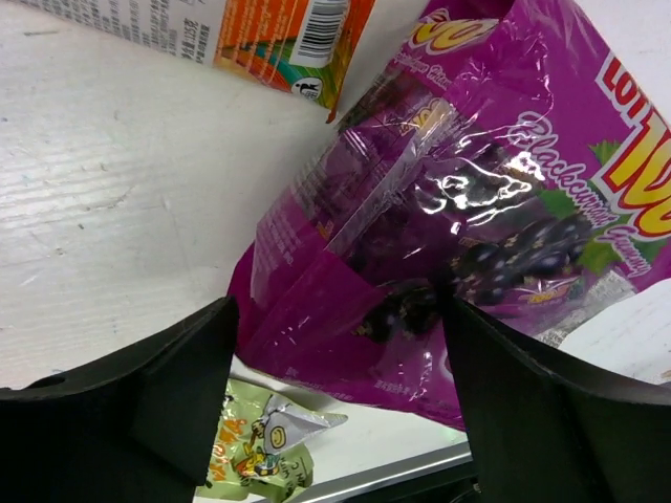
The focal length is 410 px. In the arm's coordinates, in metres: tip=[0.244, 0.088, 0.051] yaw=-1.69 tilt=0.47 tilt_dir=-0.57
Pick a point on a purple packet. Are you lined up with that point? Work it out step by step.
Purple packet: pixel (472, 173)
Spot straight below the gripper: (340, 307)
Gap right in the picture ≈ 0.033 m
Gap up in the picture ≈ 0.053 m
Picture right, in the arm's axes = (cos(yaw), sin(yaw)) = (cos(-1.69), sin(-1.69)) = (-0.119, -0.993)
Picture up, in the arm's axes = (-sin(yaw), cos(yaw)) = (0.993, -0.119)
Move = gap right * picture right + gap up * picture up = 0.033 * (-0.119, -0.993) + 0.053 * (0.993, -0.119) = (0.049, -0.039) m
New position = tip + move = (0.244, 0.088) + (0.049, -0.039) = (0.293, 0.049) m
Distance to move = sqrt(0.049^2 + (-0.039)^2) = 0.063 m
Lined up (within 0.02 m)? 0.063 >= 0.02, so no
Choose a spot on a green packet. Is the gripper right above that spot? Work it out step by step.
Green packet: pixel (262, 458)
Spot straight below the gripper: (340, 307)
Gap right in the picture ≈ -0.035 m
Gap up in the picture ≈ -0.108 m
Picture right, in the arm's axes = (cos(yaw), sin(yaw)) = (cos(-1.69), sin(-1.69)) = (-0.119, -0.993)
Picture up, in the arm's axes = (-sin(yaw), cos(yaw)) = (0.993, -0.119)
Move = gap right * picture right + gap up * picture up = -0.035 * (-0.119, -0.993) + (-0.108) * (0.993, -0.119) = (-0.103, 0.048) m
New position = tip + move = (0.244, 0.088) + (-0.103, 0.048) = (0.141, 0.136) m
Distance to move = sqrt((-0.103)^2 + 0.048^2) = 0.114 m
Lined up (within 0.02 m)? 0.114 >= 0.02, so no
